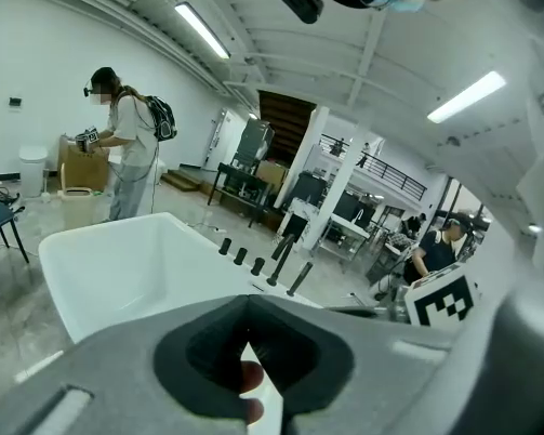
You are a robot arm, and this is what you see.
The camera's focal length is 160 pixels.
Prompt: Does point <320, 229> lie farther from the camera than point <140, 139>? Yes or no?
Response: yes

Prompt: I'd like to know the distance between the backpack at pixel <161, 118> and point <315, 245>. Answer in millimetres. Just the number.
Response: 2976

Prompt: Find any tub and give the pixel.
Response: <131, 258>

